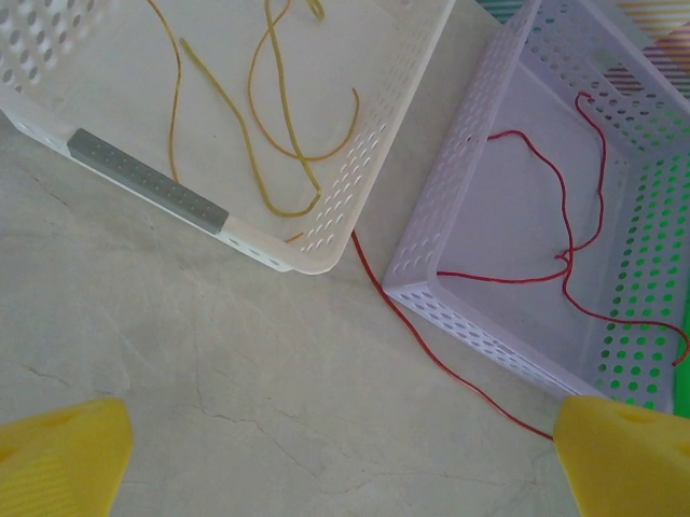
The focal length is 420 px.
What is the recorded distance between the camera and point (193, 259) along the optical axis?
0.944ft

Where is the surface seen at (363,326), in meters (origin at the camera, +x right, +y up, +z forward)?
(0.019, -0.052, 0.330)

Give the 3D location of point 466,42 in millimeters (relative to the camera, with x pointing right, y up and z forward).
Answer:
(130, 223, 430)

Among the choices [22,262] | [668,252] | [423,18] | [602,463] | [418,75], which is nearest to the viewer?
[602,463]

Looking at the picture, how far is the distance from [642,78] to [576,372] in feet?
0.986

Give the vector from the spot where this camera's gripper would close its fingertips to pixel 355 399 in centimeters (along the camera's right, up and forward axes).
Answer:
(1.1, -6.9, 22.5)

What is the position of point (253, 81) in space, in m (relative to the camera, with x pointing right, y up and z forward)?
(-0.065, 0.137, 0.324)

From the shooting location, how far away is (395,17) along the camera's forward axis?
38.8cm

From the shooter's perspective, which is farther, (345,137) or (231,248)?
(345,137)

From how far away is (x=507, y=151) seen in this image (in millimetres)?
423

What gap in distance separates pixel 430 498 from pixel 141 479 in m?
0.213

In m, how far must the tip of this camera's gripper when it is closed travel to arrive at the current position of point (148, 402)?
0.214

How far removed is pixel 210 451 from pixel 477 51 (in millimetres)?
439

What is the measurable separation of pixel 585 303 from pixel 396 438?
254mm

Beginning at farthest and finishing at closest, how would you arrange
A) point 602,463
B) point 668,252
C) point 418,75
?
point 668,252 → point 418,75 → point 602,463

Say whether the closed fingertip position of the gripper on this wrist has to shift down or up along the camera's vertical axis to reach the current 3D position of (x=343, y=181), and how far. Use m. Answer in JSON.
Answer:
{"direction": "up", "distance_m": 0.091}

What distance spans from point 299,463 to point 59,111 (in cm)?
28.2

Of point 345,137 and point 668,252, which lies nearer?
point 345,137

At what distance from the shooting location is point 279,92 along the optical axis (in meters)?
0.331

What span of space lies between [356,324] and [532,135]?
28.6 cm

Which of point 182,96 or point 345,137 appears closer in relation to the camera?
point 182,96

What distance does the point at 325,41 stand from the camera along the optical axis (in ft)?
1.166

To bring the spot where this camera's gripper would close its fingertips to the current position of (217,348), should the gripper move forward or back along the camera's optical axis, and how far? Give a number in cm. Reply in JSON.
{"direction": "forward", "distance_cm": 19.1}

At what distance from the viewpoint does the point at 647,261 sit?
0.419 metres

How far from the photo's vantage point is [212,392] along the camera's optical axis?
10.96 inches

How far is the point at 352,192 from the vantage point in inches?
10.56

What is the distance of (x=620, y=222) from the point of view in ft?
1.546
